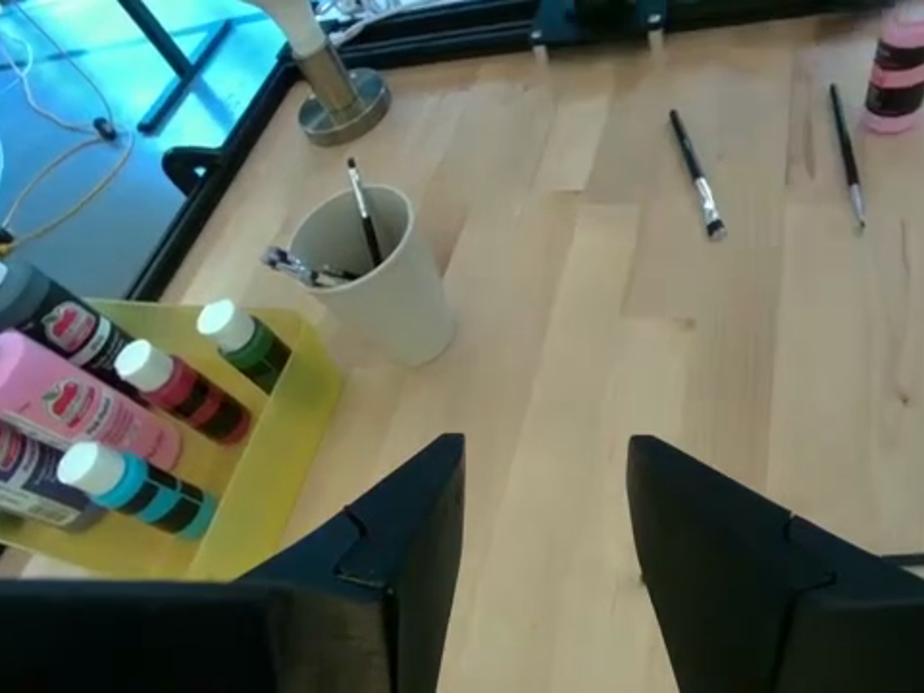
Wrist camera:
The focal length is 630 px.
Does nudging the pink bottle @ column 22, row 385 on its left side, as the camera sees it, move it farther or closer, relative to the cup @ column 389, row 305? closer
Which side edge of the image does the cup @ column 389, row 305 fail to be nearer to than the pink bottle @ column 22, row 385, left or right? left
